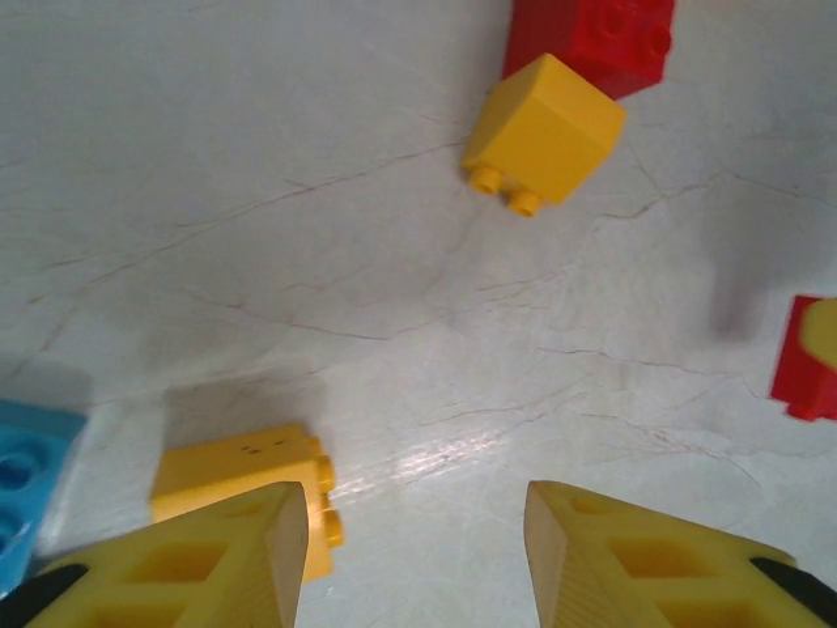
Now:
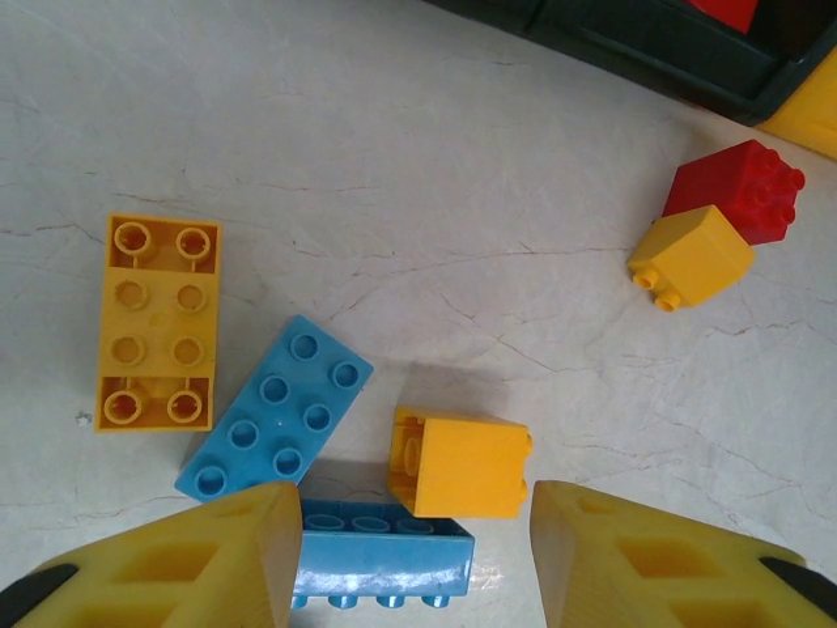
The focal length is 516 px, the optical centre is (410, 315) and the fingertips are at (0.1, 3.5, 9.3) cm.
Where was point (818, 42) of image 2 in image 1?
out of view
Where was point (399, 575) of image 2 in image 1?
out of view
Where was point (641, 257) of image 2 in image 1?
[473, 152]
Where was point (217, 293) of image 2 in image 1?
out of view
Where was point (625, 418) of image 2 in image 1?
[498, 366]
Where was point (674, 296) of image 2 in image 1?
[528, 196]
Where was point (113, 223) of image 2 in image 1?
out of view
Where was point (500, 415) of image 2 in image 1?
[315, 419]
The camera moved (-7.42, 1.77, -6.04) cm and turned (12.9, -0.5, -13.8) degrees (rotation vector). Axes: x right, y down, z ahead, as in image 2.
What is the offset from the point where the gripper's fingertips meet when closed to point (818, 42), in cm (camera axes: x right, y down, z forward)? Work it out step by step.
Same point in image 1: out of view, so can't triangulate
Depth: about 19.9 cm
Right of the camera: about 15.9 cm
Down from the camera: about -10.7 cm
Offset = (right, down, depth) - fingertips = (15.9, -10.7, 19.9) - (0.1, 3.5, 9.3) = (15.8, -14.2, 10.6) cm
Between the fingers? no
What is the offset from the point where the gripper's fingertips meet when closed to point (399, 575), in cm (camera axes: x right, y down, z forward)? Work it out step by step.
Same point in image 1: out of view, so can't triangulate
Depth: about 16.0 cm
Right of the camera = (x - centre x) * depth / focal length = (399 - 410) * 16.0 / 516 = -0.3 cm
Down from the camera = (y - centre y) * depth / focal length = (575 - 315) * 16.0 / 516 = 8.1 cm
Offset = (right, down, depth) - fingertips = (-0.3, 8.1, 16.0) - (0.1, 3.5, 9.3) = (-0.4, 4.6, 6.7) cm
Between the fingers? no
